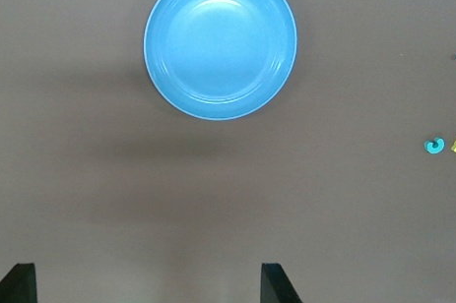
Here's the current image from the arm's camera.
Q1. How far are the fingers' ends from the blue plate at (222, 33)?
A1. roughly 394 millimetres

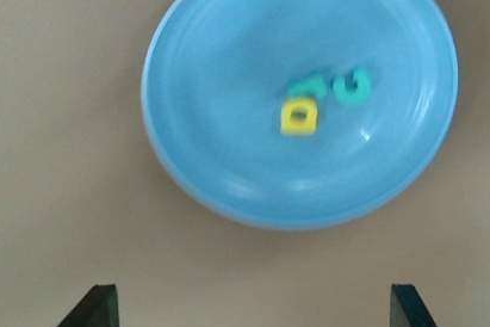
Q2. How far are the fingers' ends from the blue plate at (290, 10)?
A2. roughly 176 millimetres

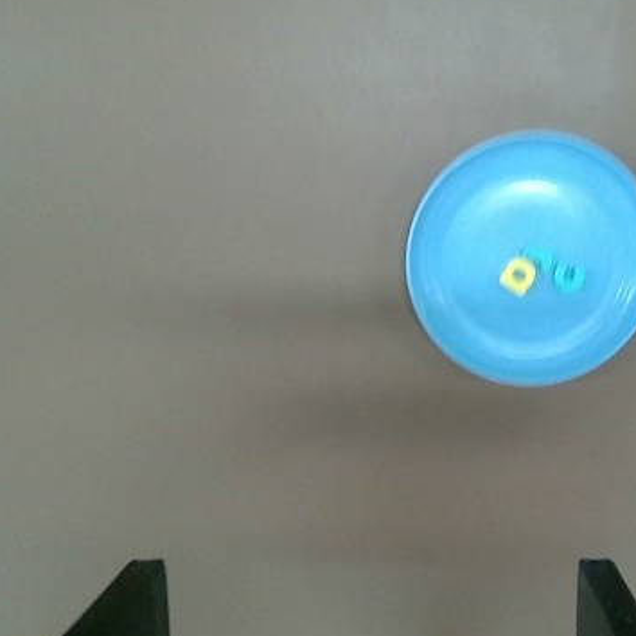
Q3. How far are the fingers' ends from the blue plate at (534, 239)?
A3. roughly 424 millimetres

